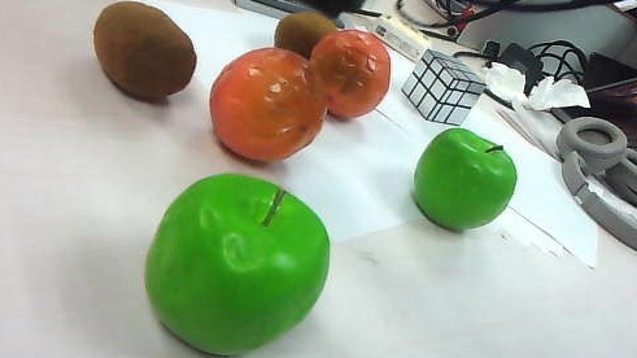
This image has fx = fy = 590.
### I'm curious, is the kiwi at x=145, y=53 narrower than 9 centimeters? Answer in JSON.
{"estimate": true}

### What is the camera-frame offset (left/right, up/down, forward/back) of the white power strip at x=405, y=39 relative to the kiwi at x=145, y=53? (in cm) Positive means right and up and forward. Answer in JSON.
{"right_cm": 17.7, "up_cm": 9.5, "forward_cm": 40.0}

